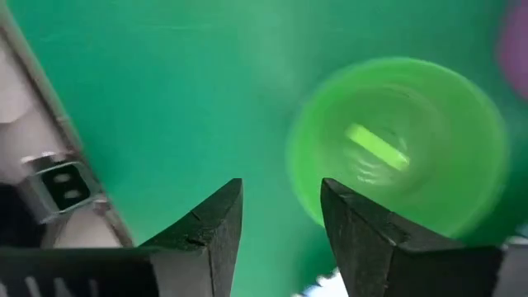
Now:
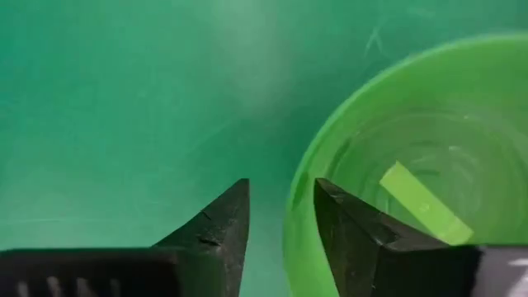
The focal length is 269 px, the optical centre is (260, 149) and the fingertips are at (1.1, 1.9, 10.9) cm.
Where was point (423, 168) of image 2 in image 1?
[378, 126]
